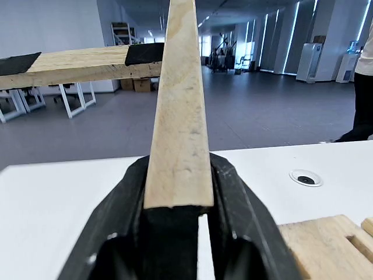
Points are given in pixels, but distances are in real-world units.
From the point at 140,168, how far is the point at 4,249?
0.333 meters

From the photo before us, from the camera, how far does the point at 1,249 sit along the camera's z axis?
246mm

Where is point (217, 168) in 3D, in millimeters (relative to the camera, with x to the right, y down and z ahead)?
(12, 8, 68)

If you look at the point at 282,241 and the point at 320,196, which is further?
the point at 320,196

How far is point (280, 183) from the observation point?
13.72 inches

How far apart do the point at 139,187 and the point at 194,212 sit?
21 millimetres

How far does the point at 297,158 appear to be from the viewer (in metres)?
0.418

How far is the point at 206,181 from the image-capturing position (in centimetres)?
6.0

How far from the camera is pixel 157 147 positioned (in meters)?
0.067

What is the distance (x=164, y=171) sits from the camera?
0.062m

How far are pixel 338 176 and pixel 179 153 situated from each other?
0.426m

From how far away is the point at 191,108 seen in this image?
7.7cm

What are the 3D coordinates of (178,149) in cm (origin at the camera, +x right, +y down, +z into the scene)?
(-0.3, 0.0, 6.6)

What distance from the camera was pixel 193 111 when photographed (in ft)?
0.250

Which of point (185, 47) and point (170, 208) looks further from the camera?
point (185, 47)

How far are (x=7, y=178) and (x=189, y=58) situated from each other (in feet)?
1.695

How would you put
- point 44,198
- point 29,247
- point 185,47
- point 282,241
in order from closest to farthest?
point 282,241
point 185,47
point 29,247
point 44,198

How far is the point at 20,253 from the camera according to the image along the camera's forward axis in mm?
242

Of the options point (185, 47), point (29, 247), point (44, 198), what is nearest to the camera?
point (185, 47)

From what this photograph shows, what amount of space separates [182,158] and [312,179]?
1.271 feet

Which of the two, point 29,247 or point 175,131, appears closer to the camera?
point 175,131

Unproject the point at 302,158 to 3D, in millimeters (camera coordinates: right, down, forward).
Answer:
(275, 21, 418)
